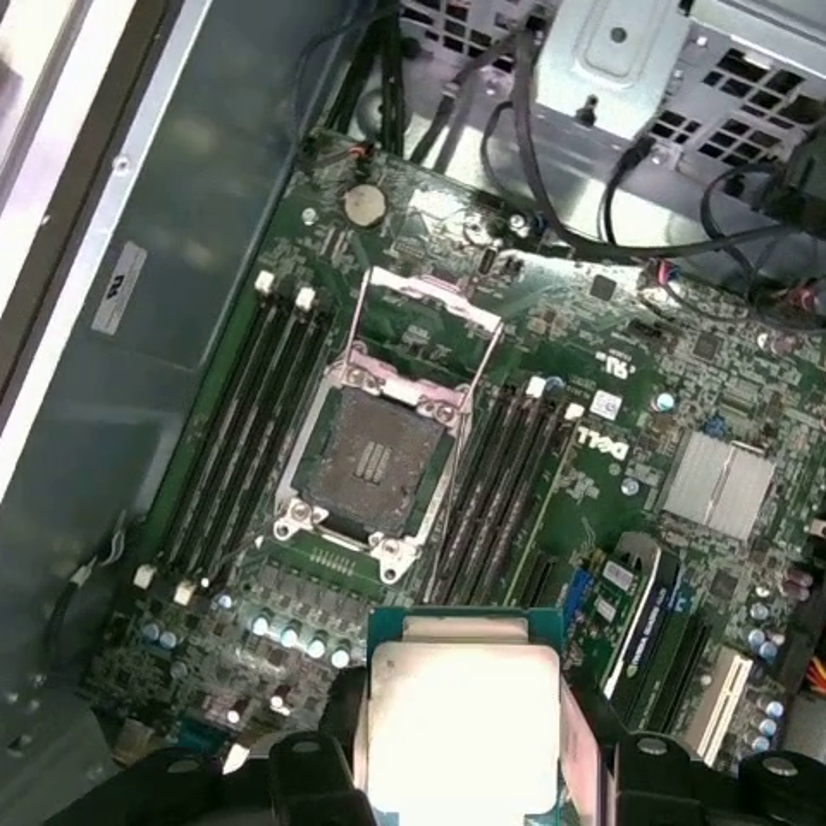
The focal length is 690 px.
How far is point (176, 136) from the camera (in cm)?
21.5
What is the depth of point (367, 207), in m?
0.329
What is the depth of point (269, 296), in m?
0.324
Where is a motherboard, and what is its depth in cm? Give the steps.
Position in the image: (446, 413)
Edge pixels: (184, 429), (768, 665)
Apparent size = sqrt((768 - 184)**2 + (665 - 429)**2) = 630 px
Physical size ~ 30.6 cm
Depth = focal length * physical size / apparent size = 690 * 30.6 / 630 = 33.5 cm
